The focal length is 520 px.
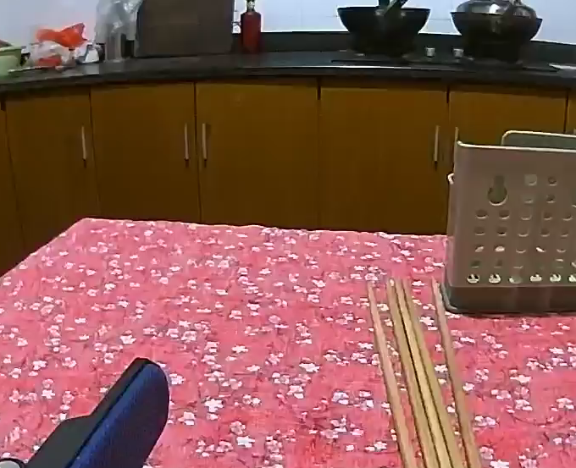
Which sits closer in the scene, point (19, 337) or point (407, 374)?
point (407, 374)

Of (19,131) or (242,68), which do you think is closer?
(242,68)

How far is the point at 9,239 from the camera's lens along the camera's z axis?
5.624ft

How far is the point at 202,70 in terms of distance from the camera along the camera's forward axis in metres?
1.50

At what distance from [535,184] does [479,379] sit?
0.504 feet

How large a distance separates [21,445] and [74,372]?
8.0cm

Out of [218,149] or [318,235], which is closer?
[318,235]

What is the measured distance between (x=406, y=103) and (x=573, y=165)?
1.15 metres

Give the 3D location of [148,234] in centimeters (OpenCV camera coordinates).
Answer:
(-16.2, 0.1, 59.2)

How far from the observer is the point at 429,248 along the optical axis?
0.54m

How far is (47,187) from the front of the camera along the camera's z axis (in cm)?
170.4

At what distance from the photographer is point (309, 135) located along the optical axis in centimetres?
151.8

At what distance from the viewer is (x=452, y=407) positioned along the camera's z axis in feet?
0.99

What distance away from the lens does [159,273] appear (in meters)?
0.49

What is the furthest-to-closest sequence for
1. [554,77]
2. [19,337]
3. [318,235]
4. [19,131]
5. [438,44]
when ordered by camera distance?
[438,44], [19,131], [554,77], [318,235], [19,337]

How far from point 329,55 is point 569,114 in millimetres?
814

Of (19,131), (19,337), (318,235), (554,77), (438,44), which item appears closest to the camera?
(19,337)

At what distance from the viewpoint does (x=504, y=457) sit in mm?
256

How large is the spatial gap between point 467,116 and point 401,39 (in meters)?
0.36

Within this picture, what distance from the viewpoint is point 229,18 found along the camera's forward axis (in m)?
1.93

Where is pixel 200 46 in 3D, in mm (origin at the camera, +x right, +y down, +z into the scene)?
(-365, -729, 1958)

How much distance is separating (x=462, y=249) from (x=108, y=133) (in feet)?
4.74

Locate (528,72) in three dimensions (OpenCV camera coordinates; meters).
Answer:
(0.701, -0.483, 1.381)
